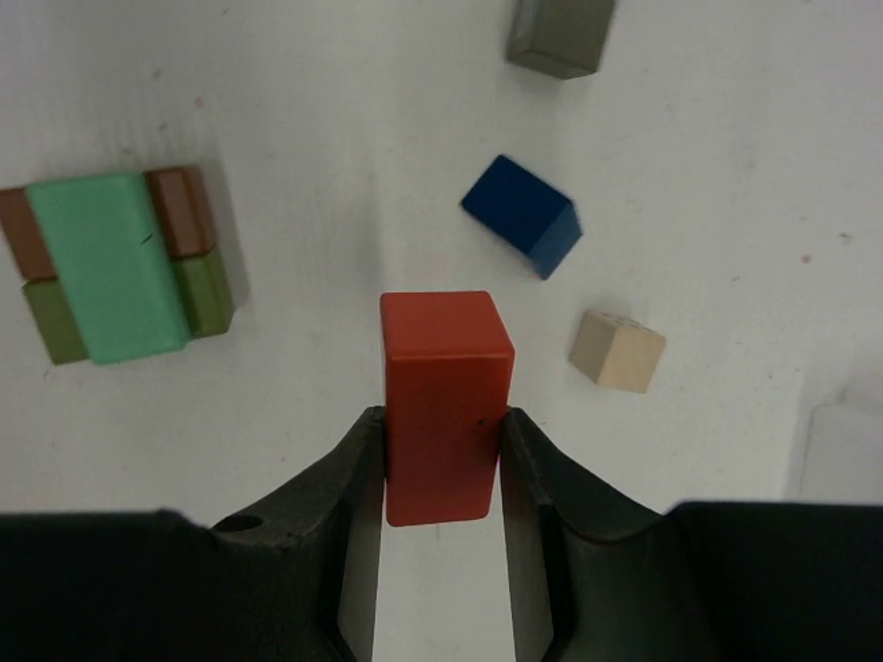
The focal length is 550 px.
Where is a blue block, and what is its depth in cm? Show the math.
Position in the image: (511, 200)
Edges: (483, 175), (569, 250)
Span in the image = √((569 - 483)² + (250 - 175)²) = 114 px
Physical span ≈ 5.2 cm
Depth = focal length × physical span / span in the image = 550 × 5.2 / 114 = 25.1 cm
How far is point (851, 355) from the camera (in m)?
0.33
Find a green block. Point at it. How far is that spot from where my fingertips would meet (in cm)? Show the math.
Where the fingertips would meet: at (447, 405), depth ≈ 14.9 cm
Green block: at (100, 228), depth ≈ 16.5 cm
Ahead = object depth - fingertip depth = 16.5 - 14.9 = 1.6 cm
Right of the fingertips ≈ -10.7 cm
Down from the fingertips ≈ -5.2 cm
Total distance = √(ahead² + right² + down²) = √(1.6² + (-10.7)² + (-5.2)²) = 12.0 cm
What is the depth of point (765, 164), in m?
0.27
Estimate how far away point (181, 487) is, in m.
0.24
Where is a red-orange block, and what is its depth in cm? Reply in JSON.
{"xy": [449, 350], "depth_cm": 12.1}
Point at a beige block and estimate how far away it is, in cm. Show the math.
Position in the image: (617, 352)
Edges: (577, 339), (655, 367)
Span in the image = √((655 - 577)² + (367 - 339)²) = 83 px
Physical span ≈ 3.9 cm
Depth = focal length × physical span / span in the image = 550 × 3.9 / 83 = 25.8 cm
